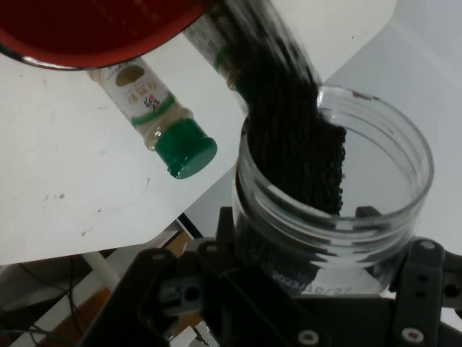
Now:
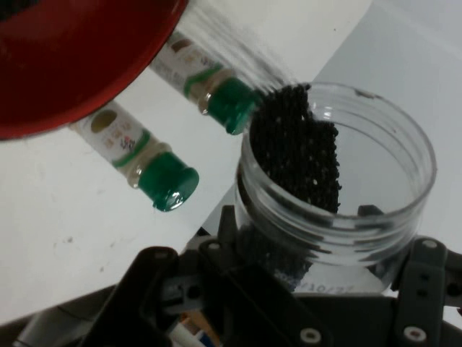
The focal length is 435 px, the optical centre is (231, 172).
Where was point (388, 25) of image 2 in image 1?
[399, 45]
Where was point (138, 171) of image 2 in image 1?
[158, 133]
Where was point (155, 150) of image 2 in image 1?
[178, 114]
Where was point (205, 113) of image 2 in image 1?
[232, 88]
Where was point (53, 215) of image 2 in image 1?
[52, 167]
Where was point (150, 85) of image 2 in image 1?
[175, 52]
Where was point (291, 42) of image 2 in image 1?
[312, 40]
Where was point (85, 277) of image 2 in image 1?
[66, 239]
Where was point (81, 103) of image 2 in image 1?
[122, 47]
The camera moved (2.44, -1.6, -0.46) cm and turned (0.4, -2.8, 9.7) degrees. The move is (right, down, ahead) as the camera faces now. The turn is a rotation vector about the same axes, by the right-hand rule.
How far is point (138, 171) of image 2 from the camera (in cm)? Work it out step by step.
Same point in image 1: (158, 133)
Lens distortion: small
With the camera's turn undone = (158, 133) rotated by (-0.4, 2.8, -9.7) degrees = (174, 147)
Disparity in x = 174 - 138 = 36 px
Pixels from centre = 174 - 231 = -57 px
Depth = (focal length · move right - pixels from centre · move ahead) / disparity = (435 · 2.44 - (-57) · (-0.46)) / 36 = (1061.4 - 26.22) / 36 = 1035.18 / 36 = 28.8 cm
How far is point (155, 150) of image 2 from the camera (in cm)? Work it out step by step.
Same point in image 1: (178, 114)
Lens distortion: small
With the camera's turn undone = (178, 114) rotated by (-0.4, 2.8, -9.7) degrees = (191, 125)
Disparity in x = 191 - 155 = 36 px
Pixels from centre = 191 - 231 = -40 px
Depth = (focal length · move right - pixels from centre · move ahead) / disparity = (435 · 2.44 - (-40) · (-0.46)) / 36 = (1061.4 - 18.4) / 36 = 1043 / 36 = 29.0 cm
